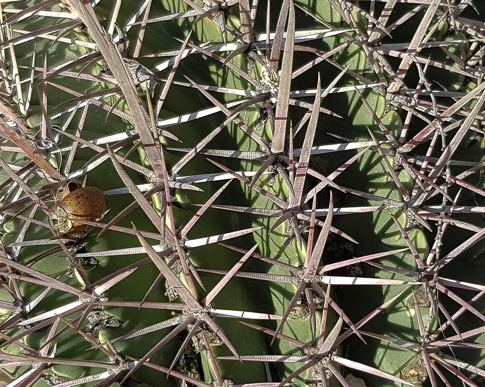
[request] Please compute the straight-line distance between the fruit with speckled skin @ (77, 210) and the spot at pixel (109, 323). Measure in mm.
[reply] 53 millimeters
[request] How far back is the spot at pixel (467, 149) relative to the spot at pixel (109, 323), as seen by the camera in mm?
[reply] 47 millimeters
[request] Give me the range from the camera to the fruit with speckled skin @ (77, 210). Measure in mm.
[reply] 260 millimeters
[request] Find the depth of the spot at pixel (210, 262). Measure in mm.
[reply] 280 millimeters
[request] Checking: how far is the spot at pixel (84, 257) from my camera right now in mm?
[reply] 277 millimeters
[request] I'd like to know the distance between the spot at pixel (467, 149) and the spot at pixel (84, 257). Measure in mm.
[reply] 196 millimeters
